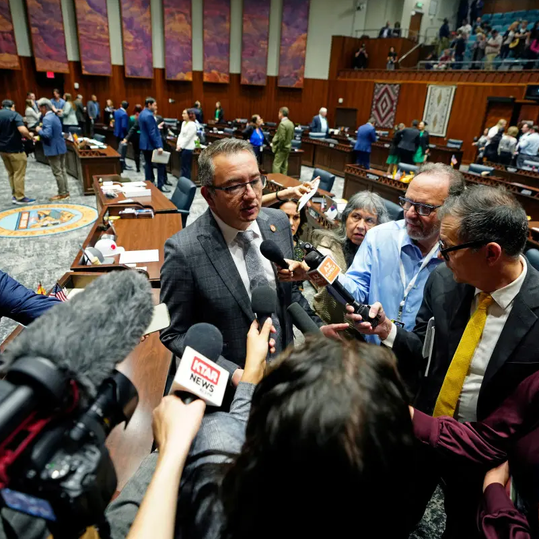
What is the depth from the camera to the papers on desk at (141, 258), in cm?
312.5
